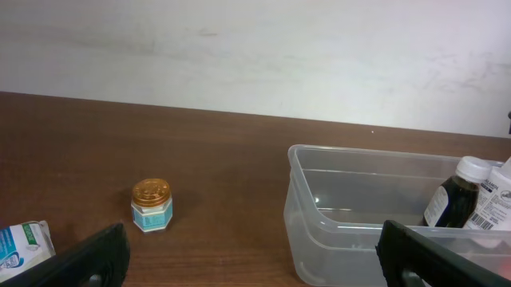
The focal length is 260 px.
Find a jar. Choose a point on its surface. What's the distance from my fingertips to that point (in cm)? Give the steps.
Where the fingertips would meet: at (253, 235), depth ≈ 9.5 cm
Jar: at (152, 196), depth ≈ 27.7 cm
Forward = object depth − fingertip depth = 27.7 − 9.5 = 18.2 cm
Right of the fingertips ≈ -11.1 cm
Down from the fingertips ≈ 2.2 cm
Distance = √(forward² + right² + down²) = √(18.2² + (-11.1)² + 2.2²) = 21.4 cm
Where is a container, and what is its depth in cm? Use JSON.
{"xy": [357, 187], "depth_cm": 34.9}
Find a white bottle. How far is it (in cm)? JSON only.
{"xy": [490, 218], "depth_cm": 32.5}
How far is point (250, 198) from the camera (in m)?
0.371
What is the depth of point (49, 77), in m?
0.551
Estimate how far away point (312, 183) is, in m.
0.340
